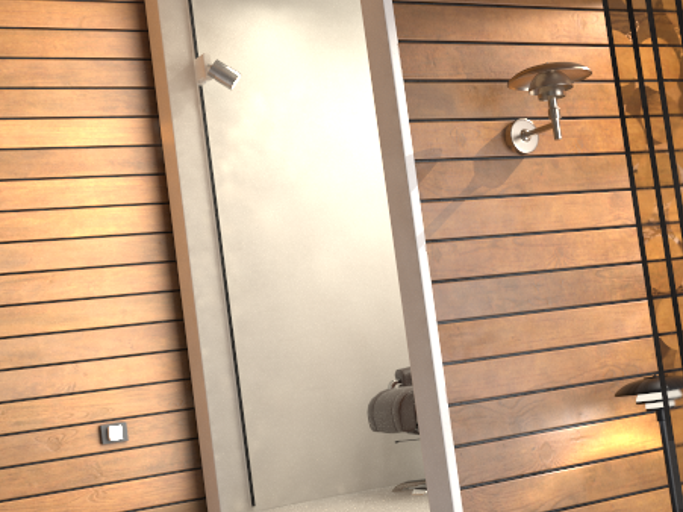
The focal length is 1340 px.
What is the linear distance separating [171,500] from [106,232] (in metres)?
1.22

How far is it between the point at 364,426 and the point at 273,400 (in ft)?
1.57

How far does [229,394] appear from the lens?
5976 millimetres

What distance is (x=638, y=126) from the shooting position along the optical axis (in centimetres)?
192

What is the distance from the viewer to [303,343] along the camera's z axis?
20.3 feet

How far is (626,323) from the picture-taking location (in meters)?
4.71

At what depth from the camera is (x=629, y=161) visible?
191 cm

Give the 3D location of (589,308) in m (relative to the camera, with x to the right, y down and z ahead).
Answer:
(0.87, 0.18, 4.64)

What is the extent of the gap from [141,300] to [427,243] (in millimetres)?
2041

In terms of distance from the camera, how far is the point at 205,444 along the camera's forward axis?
597cm

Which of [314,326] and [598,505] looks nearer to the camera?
[598,505]

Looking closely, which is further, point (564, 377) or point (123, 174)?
point (123, 174)

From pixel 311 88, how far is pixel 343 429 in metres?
1.62

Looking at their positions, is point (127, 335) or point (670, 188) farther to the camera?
point (127, 335)

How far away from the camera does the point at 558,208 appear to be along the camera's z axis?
4.64 metres

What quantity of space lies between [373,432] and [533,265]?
1.98 metres

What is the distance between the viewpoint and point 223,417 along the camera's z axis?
5.95m

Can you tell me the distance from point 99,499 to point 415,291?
214 centimetres

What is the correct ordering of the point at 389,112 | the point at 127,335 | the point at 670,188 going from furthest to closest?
the point at 127,335, the point at 389,112, the point at 670,188

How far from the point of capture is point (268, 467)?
237 inches

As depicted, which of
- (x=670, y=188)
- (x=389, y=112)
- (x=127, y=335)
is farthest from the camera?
(x=127, y=335)

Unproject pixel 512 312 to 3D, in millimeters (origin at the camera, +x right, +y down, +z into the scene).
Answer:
(576, 191, 4482)

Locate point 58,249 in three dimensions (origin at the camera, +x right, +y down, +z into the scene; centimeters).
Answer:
(-122, -3, 590)
